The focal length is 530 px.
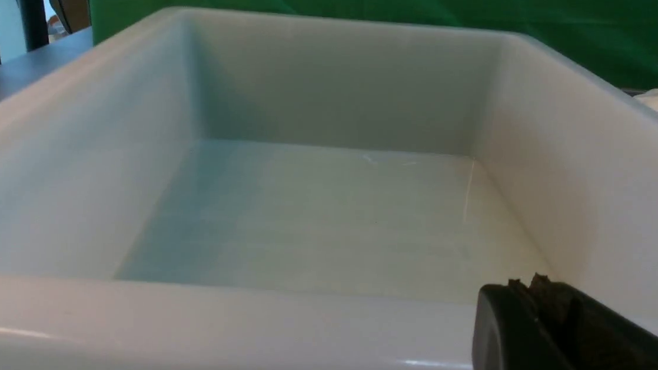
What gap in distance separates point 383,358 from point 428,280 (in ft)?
0.922

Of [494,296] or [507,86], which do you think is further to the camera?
[507,86]

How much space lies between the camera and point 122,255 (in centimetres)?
41.3

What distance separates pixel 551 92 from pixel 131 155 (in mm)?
368

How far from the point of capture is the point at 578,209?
1.355ft

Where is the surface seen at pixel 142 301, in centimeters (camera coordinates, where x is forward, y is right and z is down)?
(15.4, -5.4, 3.4)

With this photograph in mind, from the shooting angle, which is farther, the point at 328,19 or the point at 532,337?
the point at 328,19

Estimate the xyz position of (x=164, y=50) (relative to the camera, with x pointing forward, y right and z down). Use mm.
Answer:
(504, -156, -127)

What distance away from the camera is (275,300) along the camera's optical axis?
15.7cm

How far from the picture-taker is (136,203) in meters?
0.440

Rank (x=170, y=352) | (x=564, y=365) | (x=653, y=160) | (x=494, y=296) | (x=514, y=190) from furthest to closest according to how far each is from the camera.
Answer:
(x=514, y=190), (x=653, y=160), (x=170, y=352), (x=494, y=296), (x=564, y=365)

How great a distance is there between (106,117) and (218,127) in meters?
0.253

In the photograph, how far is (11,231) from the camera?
10.48 inches

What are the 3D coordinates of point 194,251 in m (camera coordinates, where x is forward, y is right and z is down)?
(0.430, -0.109, 0.054)

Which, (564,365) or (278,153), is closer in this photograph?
(564,365)

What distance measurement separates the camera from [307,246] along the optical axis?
451 mm

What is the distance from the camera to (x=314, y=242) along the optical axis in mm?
455

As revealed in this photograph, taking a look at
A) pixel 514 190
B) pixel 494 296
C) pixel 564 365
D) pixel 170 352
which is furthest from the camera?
pixel 514 190

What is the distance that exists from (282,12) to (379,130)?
182mm

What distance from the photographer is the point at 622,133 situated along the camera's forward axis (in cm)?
37.2

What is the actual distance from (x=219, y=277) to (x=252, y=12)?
362 mm

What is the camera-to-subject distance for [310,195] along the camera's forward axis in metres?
0.535

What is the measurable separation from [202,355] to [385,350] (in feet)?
0.163
